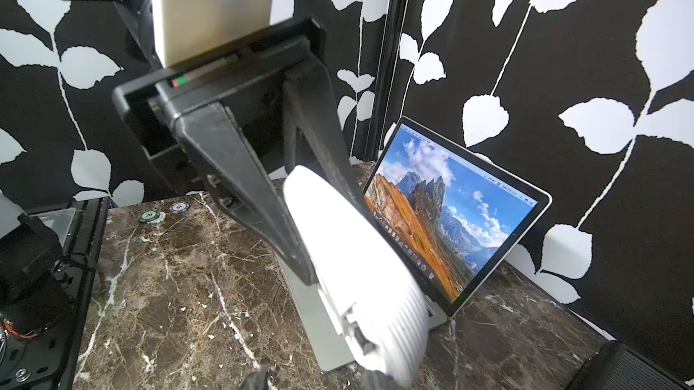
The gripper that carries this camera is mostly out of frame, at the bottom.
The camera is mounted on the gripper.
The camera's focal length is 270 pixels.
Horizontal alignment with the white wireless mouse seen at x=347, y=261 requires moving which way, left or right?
right
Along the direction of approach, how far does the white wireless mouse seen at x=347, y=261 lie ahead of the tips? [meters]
0.013
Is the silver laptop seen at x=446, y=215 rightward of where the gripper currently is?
Yes.
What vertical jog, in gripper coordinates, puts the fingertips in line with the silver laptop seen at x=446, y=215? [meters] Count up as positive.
-0.096
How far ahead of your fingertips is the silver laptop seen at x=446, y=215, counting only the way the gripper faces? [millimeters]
338
